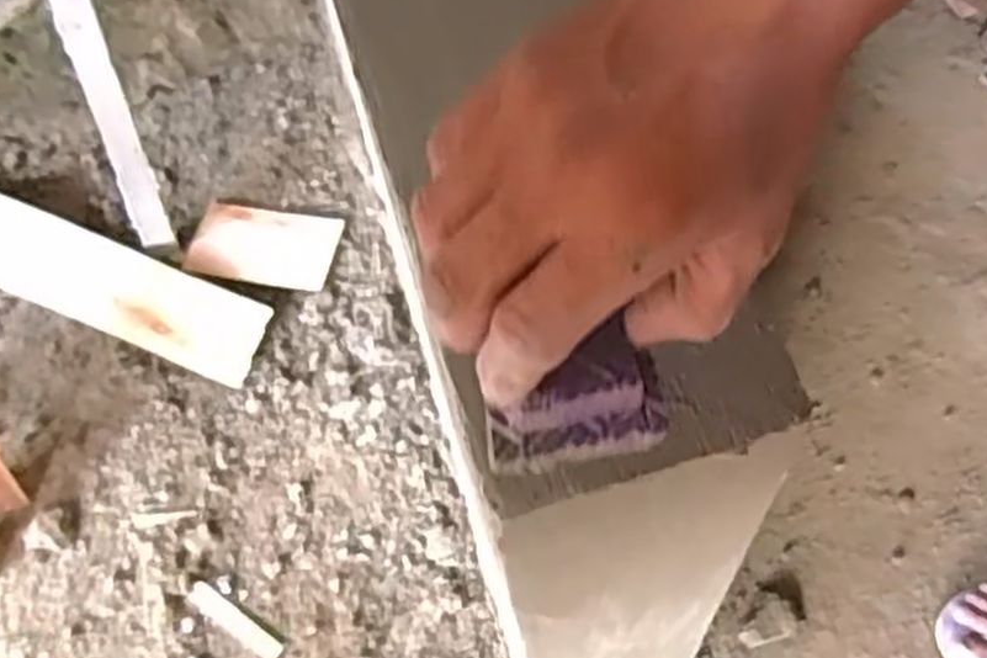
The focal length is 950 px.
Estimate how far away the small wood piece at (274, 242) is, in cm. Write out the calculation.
Edges: (192, 237), (336, 255)
Actual size: about 18.3 cm
Size in pixels = sqrt((336 - 192)^2 + (255 - 237)^2) = 145 px
Distance from the camera = focal length * actual size / size in pixels = 950 * 18.3 / 145 = 119.9 cm
